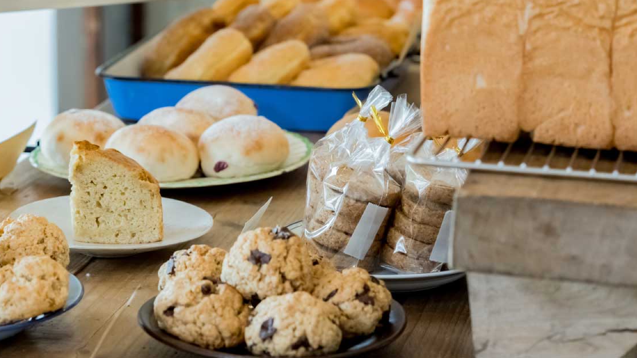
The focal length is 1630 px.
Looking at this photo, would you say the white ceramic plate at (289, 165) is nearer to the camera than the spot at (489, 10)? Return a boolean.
False
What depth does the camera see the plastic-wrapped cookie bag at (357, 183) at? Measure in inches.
53.1 in.
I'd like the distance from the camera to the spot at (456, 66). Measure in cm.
123.1 cm.
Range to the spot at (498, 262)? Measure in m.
1.144 m.
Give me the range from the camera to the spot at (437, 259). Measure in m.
1.326 m.
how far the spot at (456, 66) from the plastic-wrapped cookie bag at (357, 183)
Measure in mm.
166 mm.
